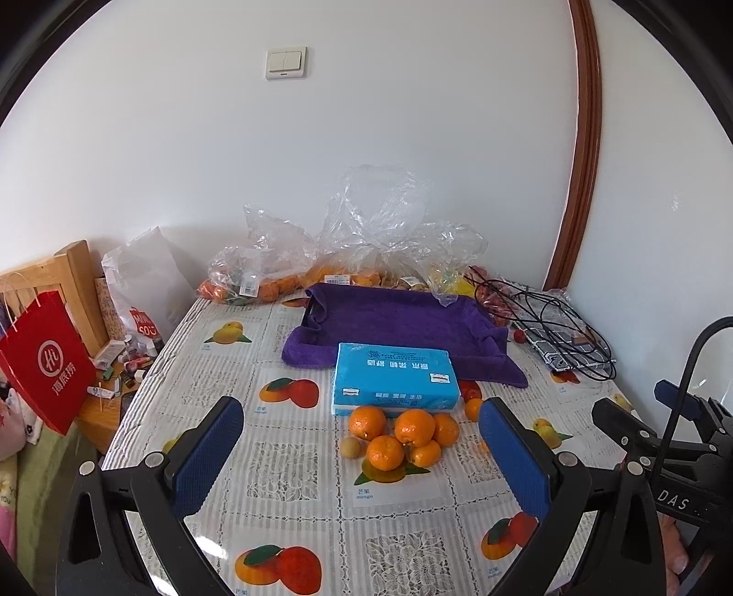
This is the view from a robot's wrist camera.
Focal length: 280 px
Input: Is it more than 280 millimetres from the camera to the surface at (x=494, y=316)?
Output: Yes.
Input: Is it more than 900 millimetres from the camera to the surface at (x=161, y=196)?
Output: No.
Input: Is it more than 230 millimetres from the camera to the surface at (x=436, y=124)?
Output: Yes.
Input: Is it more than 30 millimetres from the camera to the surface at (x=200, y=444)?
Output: Yes.
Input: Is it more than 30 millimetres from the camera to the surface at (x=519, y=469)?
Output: Yes.
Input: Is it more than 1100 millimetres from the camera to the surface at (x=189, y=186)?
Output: No.
